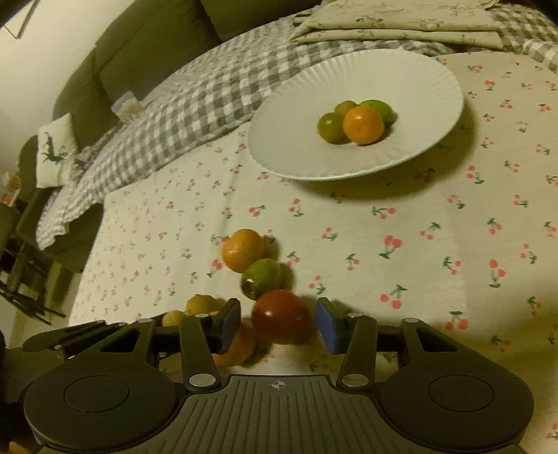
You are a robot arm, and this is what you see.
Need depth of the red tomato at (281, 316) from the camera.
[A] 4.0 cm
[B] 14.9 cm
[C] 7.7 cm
[B] 14.9 cm
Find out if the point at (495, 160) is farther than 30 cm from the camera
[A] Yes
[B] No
[B] No
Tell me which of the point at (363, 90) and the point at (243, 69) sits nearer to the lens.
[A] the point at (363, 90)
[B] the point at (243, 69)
[A] the point at (363, 90)
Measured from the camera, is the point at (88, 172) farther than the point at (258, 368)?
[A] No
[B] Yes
[B] Yes
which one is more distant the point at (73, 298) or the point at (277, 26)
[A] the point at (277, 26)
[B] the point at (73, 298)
[B] the point at (73, 298)
